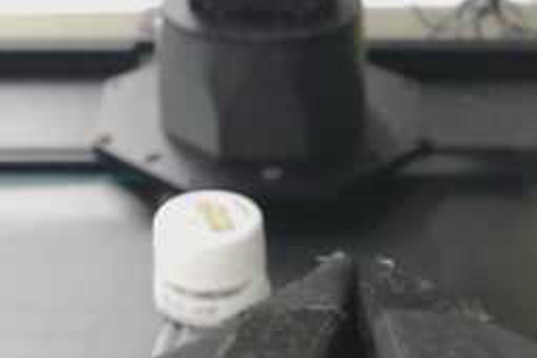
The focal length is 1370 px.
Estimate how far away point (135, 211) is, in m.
0.79
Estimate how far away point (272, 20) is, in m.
0.76
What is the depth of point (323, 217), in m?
0.78
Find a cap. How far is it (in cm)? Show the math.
Pixel: (209, 257)
Edge pixels: (152, 261), (266, 261)
Size in pixels = 266 - 152 = 114 px
True size ≈ 3.1 cm
Distance = focal length × true size / size in pixels = 1370 × 3.1 / 114 = 37.3 cm
